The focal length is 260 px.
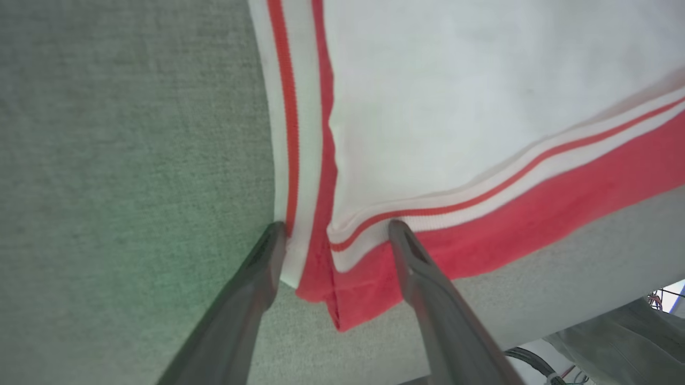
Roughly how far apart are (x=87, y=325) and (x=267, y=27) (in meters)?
0.117

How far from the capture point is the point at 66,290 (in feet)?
0.263

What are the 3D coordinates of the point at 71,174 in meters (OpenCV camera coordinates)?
(-0.072, -0.003, 0.068)

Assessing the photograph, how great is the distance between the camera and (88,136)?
0.065 metres

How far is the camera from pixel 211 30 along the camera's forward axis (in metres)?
0.063

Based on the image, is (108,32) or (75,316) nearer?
(108,32)

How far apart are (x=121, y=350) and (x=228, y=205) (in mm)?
75

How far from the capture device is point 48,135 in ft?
0.207

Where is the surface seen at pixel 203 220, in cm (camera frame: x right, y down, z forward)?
(-4.3, 1.1, 8.1)

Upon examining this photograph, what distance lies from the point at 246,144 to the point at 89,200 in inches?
1.81

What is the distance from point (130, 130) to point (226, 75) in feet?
0.095

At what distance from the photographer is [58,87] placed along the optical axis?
2.37 inches

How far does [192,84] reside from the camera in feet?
0.219

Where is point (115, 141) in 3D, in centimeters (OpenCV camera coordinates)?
(-5.9, -1.1, 6.7)

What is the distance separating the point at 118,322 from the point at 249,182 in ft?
0.232

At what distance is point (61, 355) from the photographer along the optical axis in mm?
91

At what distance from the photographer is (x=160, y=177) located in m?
0.073

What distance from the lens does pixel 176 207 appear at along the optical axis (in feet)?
0.254

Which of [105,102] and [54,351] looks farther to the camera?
[54,351]

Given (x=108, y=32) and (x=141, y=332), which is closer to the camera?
(x=108, y=32)
